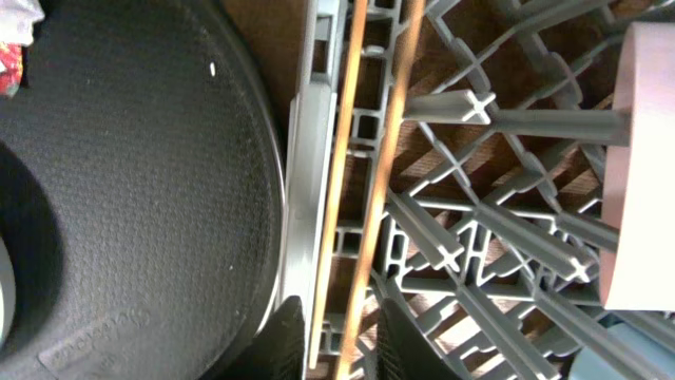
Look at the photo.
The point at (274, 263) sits 0.215m from the camera.
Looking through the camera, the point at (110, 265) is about 0.212m away.
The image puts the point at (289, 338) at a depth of 0.072m.
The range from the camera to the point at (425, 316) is 0.221m.
